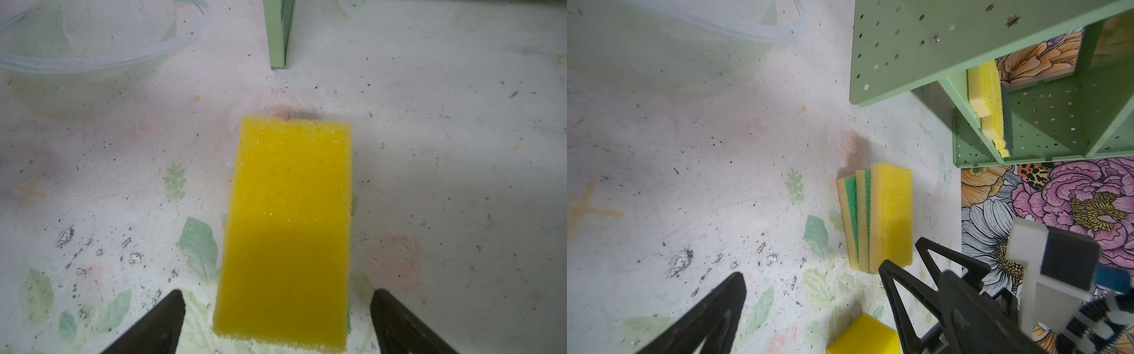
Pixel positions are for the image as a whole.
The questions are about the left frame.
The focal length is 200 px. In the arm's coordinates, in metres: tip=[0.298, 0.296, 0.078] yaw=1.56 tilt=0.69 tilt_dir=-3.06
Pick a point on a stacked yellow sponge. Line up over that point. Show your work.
Stacked yellow sponge: at (292, 214)
Going straight down, the gripper lands at: (276, 297)
Error right in the image ~ 0.009 m
Error up in the image ~ 0.038 m
Image right, in the arm's axes = (cos(yaw), sin(yaw)) = (cos(1.56), sin(1.56)) = (0.011, 1.000)
Image up, in the arm's axes = (-sin(yaw), cos(yaw)) = (-1.000, 0.011)
Move = error right * image right + error up * image up = 0.009 * (0.011, 1.000) + 0.038 * (-1.000, 0.011) = (-0.038, 0.009) m
Target = tip + move = (0.298, 0.296) + (-0.038, 0.009) = (0.260, 0.305) m
Distance to move = sqrt((-0.038)**2 + 0.009**2) = 0.039 m
Lined up to begin with (within 0.02 m)? 0.039 >= 0.02, so no
